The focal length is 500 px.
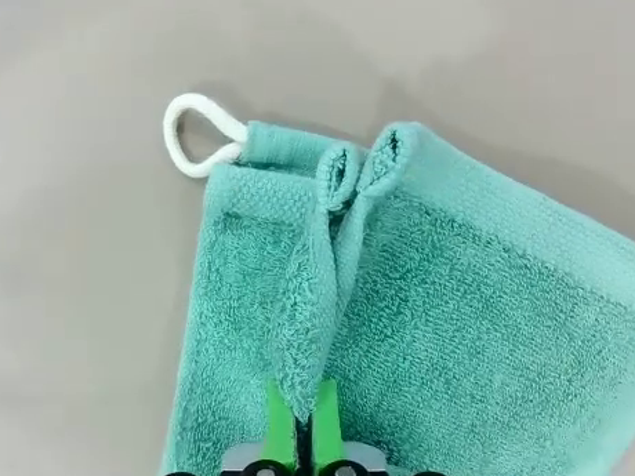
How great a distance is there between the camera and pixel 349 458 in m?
0.112

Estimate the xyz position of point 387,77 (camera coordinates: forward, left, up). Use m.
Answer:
(0.158, -0.023, 0.053)

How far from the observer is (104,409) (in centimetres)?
19.8

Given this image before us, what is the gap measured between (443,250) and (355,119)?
5.1 cm

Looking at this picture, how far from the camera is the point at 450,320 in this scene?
152 mm

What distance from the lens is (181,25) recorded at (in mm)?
159

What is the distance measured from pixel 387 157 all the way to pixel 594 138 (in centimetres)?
8.0

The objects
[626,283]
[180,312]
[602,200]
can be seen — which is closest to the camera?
[626,283]

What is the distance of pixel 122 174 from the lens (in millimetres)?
173

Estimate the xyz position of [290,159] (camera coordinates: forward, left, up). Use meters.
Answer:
(0.161, 0.009, 0.026)

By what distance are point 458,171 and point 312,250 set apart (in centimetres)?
5.1

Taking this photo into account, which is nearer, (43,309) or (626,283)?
(626,283)

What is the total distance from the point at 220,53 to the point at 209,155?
0.117 ft

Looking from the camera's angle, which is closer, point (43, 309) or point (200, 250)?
point (200, 250)

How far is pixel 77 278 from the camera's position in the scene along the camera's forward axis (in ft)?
0.604

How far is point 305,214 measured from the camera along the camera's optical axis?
5.91 inches

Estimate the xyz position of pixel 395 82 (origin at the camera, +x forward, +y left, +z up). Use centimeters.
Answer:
(15.8, -2.6, 5.1)

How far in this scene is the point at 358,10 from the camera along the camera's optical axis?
6.06 inches

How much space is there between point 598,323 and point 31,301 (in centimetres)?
21.8

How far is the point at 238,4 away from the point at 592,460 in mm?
207

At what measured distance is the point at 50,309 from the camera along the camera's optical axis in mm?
189

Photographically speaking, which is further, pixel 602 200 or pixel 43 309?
pixel 43 309

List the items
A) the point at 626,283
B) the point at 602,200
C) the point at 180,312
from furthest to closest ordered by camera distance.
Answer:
1. the point at 180,312
2. the point at 602,200
3. the point at 626,283
